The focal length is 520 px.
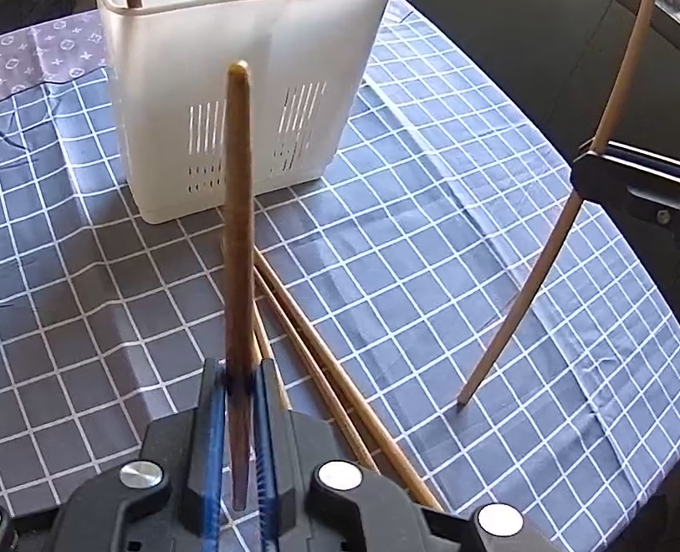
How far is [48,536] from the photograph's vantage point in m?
0.065

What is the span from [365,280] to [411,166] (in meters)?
0.110

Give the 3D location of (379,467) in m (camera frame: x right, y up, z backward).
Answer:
(0.024, -0.103, -0.266)

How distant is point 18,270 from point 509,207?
354 millimetres

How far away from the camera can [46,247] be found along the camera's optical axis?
0.910 ft

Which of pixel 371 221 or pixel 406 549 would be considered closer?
pixel 406 549

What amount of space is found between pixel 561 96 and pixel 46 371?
0.902 metres

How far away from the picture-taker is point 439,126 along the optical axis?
0.419 m

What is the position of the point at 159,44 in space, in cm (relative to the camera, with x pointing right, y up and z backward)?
(-7.2, 9.7, -19.0)

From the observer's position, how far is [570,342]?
34.2 centimetres

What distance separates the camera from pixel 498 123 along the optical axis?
0.445 m

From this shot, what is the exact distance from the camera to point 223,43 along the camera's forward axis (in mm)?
207

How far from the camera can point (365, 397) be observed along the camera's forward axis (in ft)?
0.935

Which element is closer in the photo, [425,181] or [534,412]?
[534,412]

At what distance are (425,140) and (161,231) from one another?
223 millimetres

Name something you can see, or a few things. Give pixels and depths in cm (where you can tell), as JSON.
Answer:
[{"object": "dark brown chopstick", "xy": [238, 222]}, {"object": "white slotted utensil holder", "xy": [185, 68], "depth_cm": 20.8}]

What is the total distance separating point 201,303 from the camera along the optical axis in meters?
0.287

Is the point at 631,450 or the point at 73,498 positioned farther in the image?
the point at 631,450
